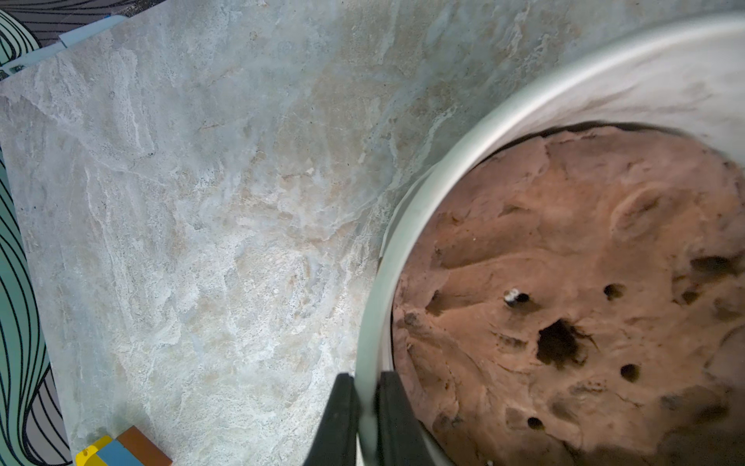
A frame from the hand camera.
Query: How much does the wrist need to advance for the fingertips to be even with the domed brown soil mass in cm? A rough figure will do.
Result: 3
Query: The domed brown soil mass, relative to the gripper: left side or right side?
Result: right
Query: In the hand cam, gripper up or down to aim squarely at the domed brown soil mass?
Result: up
